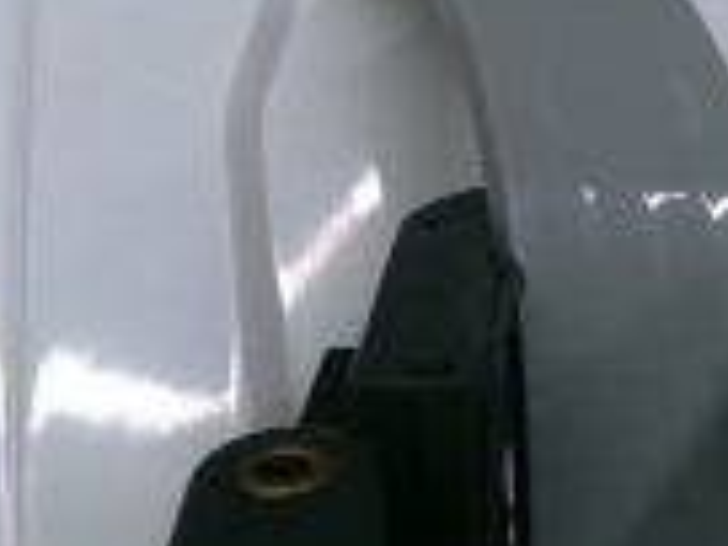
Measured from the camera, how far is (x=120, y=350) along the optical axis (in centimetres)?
15.6

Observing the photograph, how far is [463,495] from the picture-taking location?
0.076 m

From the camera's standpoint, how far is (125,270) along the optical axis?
0.541 feet

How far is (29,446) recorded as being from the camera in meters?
0.145

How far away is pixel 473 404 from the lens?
0.075 metres

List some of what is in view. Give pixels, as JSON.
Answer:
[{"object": "grey handle", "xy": [623, 131]}]

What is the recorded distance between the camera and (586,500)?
8.3 cm

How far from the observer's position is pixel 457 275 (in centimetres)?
8.9
